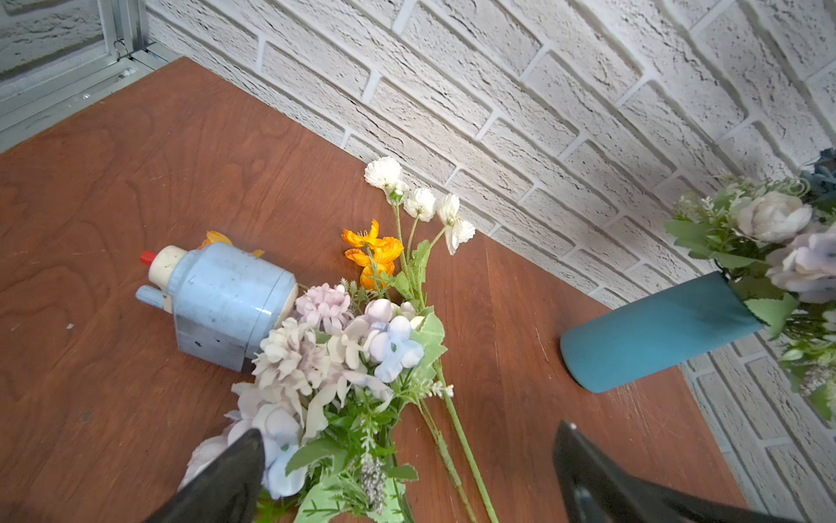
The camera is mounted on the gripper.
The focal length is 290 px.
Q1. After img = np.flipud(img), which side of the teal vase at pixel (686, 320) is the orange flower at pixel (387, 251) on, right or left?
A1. left

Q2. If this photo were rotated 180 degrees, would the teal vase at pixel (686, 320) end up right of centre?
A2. no

